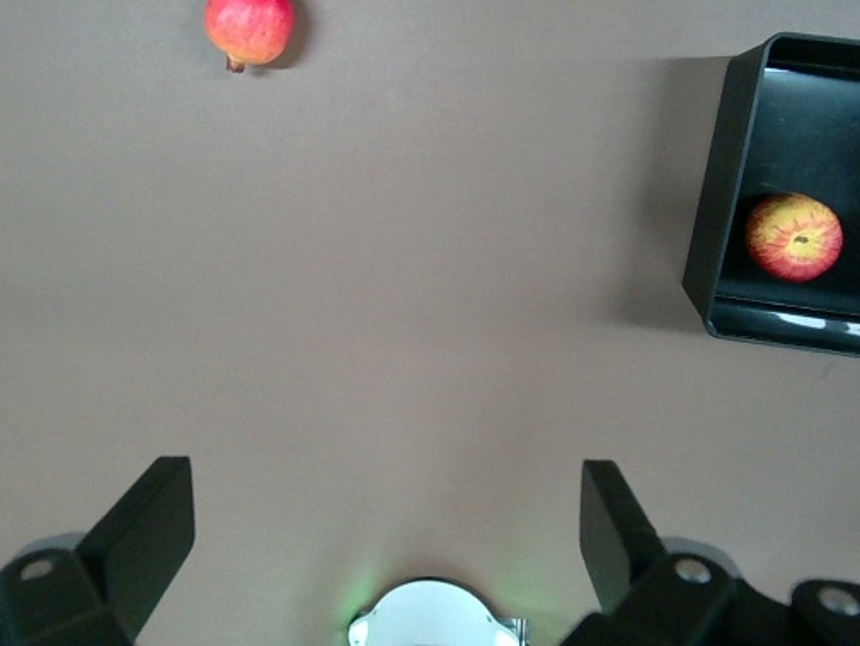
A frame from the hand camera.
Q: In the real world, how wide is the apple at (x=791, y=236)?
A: 7.9 centimeters
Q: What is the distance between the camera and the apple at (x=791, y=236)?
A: 54.8 centimeters
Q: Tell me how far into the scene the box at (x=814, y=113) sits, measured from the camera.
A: 58.8 centimeters
